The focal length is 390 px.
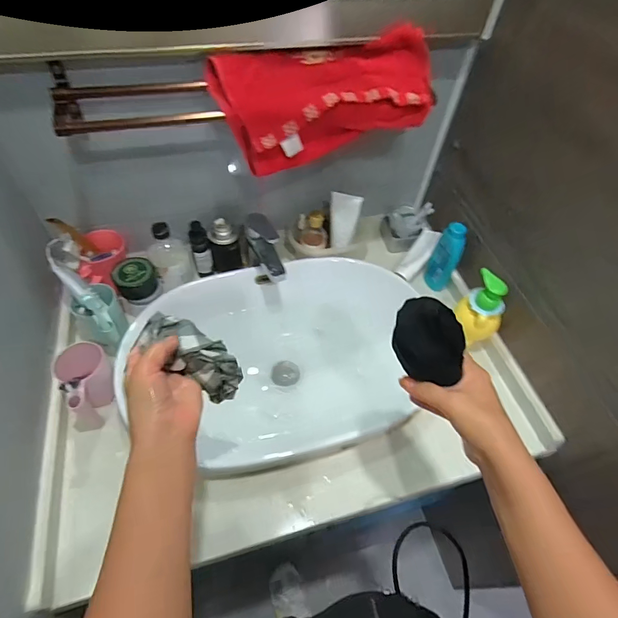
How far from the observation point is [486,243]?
0.748 metres

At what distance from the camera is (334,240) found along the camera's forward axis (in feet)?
2.842

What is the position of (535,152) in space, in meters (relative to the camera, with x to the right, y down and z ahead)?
(0.353, -0.244, 0.610)

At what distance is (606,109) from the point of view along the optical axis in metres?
0.496

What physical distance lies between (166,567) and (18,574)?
0.407 m

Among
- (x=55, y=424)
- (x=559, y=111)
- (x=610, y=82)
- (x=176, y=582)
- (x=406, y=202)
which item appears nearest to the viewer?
(x=176, y=582)

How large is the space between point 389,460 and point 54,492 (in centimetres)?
51.1

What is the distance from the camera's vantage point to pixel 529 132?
0.612m

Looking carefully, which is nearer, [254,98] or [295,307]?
[254,98]

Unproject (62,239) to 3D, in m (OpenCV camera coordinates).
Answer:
(-0.417, -0.118, 0.661)

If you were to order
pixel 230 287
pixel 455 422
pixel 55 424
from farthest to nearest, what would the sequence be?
pixel 230 287 > pixel 55 424 > pixel 455 422

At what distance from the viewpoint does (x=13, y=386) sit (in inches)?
23.15

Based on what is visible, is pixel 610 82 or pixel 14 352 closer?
pixel 610 82

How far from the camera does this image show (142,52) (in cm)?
60.2

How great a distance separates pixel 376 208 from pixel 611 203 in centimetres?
51.4

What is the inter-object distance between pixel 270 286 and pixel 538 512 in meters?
0.616

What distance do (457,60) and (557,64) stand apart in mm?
215

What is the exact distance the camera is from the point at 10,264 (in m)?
0.594

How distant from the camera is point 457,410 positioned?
37.6 centimetres

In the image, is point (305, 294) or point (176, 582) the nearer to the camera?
point (176, 582)

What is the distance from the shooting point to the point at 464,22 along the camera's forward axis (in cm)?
66.3

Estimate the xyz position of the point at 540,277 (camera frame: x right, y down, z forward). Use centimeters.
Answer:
(38.1, -5.1, 64.5)

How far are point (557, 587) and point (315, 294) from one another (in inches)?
24.39
